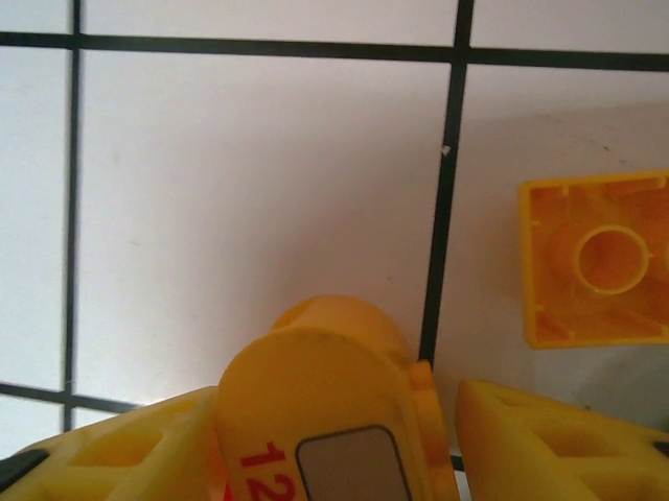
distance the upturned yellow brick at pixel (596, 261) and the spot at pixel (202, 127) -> A straight line from the upturned yellow brick at pixel (596, 261) to the spot at pixel (202, 127) would be 9.6 centimetres long.
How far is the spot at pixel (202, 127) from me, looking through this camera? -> In camera coordinates, the spot at pixel (202, 127) has a depth of 10.6 centimetres.
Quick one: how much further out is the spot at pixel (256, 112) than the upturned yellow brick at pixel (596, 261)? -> Depth-wise, the spot at pixel (256, 112) exceeds the upturned yellow brick at pixel (596, 261) by 2.3 centimetres.
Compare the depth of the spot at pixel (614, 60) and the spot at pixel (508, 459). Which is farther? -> As for the spot at pixel (614, 60) and the spot at pixel (508, 459), the farther away is the spot at pixel (614, 60).
